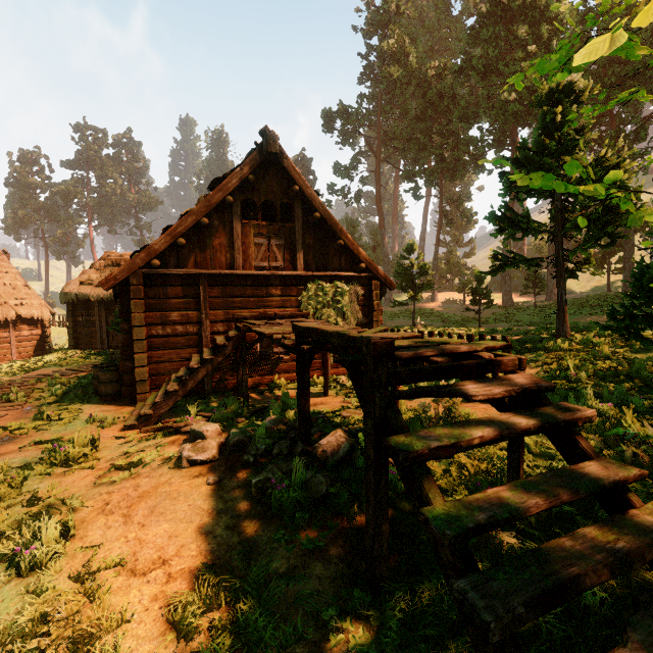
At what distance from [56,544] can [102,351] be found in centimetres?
1963

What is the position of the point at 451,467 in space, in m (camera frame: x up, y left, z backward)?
(-1.71, -1.51, -3.95)

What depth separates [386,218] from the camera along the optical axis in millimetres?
71500

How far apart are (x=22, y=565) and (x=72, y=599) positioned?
0.76 meters

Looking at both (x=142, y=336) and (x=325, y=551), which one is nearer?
(x=325, y=551)

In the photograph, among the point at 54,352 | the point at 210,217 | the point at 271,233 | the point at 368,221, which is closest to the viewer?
the point at 210,217

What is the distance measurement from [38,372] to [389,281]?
49.9 ft

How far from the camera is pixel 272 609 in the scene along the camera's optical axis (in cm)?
246

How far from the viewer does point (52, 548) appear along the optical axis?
3.12 m

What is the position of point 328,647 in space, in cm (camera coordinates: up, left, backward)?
(-227, -1, -231)

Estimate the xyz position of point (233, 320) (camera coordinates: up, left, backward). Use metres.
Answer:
(0.17, 2.90, -10.16)

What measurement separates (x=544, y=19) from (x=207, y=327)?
3538cm

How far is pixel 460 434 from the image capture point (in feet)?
7.00

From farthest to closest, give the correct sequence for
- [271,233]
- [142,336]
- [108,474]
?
[271,233] > [142,336] > [108,474]

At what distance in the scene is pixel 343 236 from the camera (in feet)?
37.2

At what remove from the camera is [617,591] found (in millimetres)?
2363

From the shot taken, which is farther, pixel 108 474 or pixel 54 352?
pixel 54 352

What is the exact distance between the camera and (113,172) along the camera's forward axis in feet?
206

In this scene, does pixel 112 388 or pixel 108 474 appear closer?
pixel 108 474

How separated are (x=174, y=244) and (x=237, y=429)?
6.76 meters

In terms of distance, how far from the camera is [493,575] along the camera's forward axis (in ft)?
5.27

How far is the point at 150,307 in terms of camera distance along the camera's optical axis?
9.17 m

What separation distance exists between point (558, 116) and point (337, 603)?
13666mm
